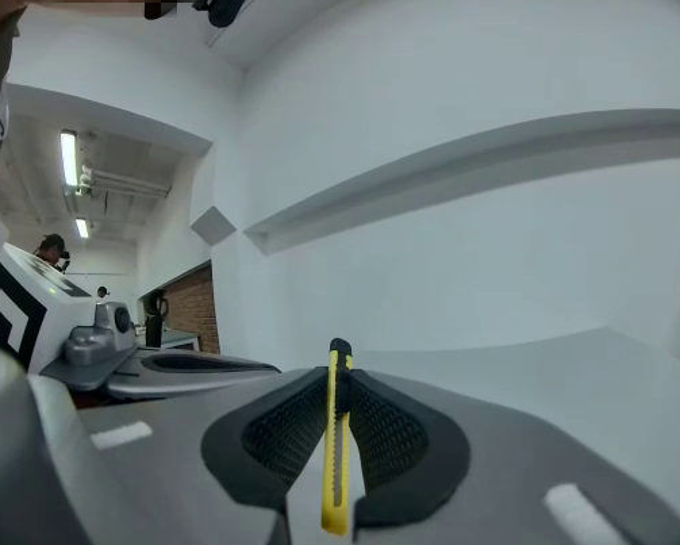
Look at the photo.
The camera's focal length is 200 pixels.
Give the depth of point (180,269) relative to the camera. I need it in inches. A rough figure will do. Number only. 80
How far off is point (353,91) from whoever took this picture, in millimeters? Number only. 808
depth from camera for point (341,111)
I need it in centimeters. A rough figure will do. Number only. 84
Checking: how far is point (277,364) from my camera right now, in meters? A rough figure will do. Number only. 1.26
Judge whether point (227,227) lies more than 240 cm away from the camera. no
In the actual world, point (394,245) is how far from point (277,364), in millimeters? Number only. 1052
